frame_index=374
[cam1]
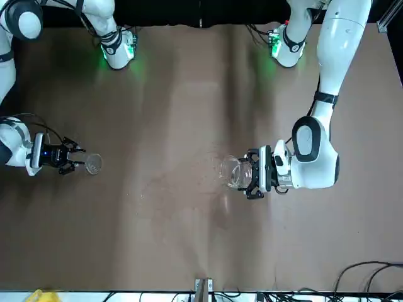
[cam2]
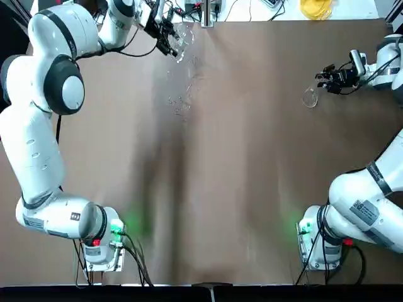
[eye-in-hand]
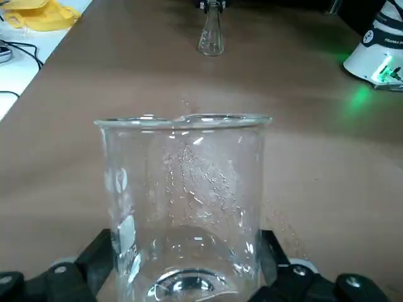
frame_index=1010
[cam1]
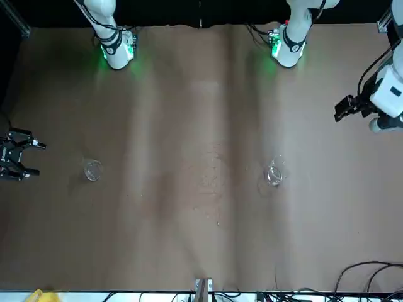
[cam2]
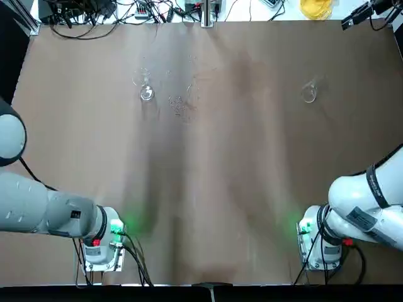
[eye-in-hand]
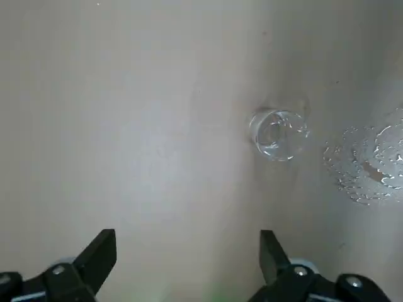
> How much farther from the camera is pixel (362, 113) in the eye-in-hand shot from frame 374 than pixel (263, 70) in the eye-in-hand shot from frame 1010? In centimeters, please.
15.1 cm
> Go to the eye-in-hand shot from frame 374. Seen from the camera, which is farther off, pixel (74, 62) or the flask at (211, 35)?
the flask at (211, 35)
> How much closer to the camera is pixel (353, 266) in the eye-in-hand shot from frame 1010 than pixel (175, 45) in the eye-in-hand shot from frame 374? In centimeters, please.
20.4 cm
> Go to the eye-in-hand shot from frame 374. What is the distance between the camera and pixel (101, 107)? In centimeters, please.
roughly 56.3 cm
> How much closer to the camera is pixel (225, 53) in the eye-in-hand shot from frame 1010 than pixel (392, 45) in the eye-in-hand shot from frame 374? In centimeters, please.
19.9 cm
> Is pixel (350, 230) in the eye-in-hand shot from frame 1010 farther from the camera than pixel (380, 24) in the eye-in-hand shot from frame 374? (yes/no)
no
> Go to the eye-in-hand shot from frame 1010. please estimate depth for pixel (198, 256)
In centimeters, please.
roughly 63.0 cm
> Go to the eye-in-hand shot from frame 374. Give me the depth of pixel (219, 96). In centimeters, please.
roughly 65.2 cm
